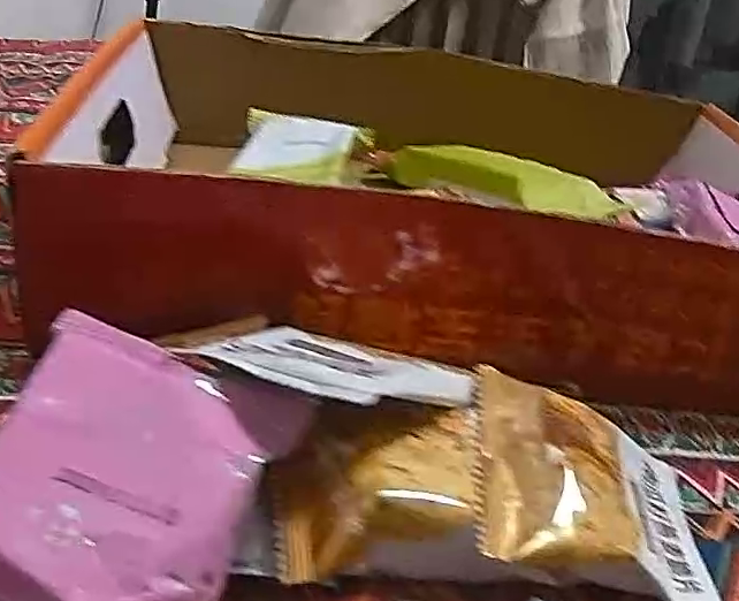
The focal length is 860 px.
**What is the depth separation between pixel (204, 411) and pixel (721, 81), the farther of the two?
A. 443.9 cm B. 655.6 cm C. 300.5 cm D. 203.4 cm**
D

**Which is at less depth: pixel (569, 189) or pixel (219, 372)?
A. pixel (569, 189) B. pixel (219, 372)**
B

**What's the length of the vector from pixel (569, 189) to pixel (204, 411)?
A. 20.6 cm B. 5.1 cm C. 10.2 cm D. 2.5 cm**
A

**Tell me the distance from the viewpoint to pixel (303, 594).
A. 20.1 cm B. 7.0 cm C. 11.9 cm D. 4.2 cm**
A

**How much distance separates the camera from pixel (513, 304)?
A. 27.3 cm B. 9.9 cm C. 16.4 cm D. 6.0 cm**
A

